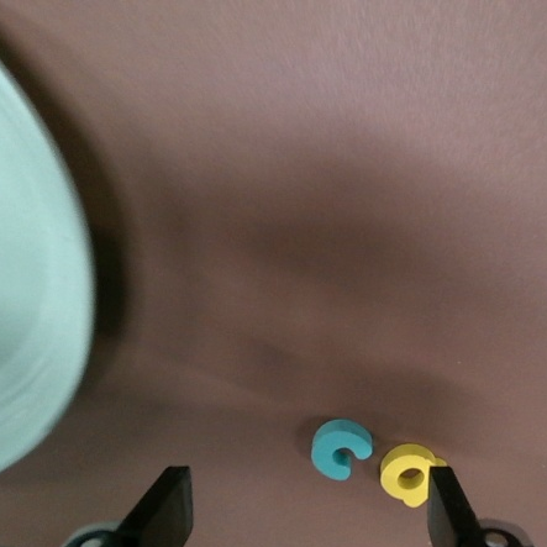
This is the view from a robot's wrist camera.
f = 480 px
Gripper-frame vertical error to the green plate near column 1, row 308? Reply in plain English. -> Nudge it 5.9 centimetres up.
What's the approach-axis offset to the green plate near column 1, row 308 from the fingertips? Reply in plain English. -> Something like 1.6 centimetres.
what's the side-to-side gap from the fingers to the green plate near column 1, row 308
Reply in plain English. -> I'd say 11.5 centimetres to the left.
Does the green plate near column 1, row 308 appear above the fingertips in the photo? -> Yes.
